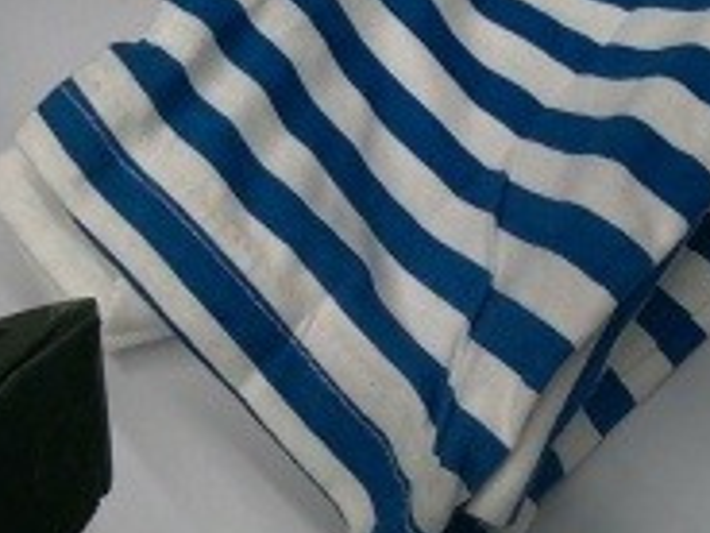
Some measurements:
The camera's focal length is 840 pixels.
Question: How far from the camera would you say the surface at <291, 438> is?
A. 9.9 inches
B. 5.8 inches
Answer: B.

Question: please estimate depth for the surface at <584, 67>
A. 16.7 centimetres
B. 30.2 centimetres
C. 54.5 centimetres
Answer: A.

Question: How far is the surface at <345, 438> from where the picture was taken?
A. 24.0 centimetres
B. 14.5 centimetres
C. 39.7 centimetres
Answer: B.

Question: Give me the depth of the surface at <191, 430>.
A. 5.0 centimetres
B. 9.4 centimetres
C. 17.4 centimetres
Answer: C.

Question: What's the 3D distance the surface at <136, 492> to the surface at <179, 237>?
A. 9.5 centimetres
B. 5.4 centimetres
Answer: B.

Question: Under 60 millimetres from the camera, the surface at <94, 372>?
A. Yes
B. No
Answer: B.

